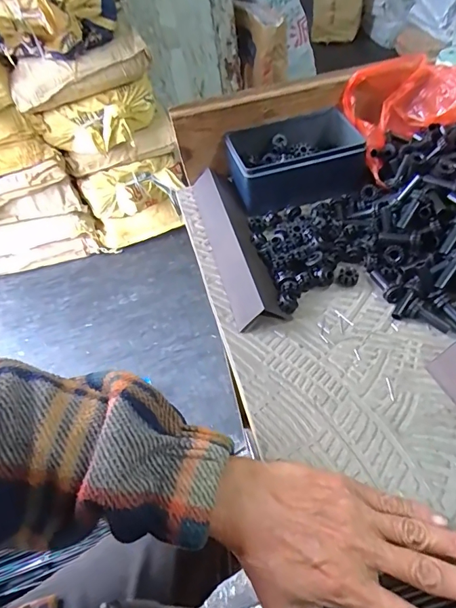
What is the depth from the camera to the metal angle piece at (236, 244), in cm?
44.5
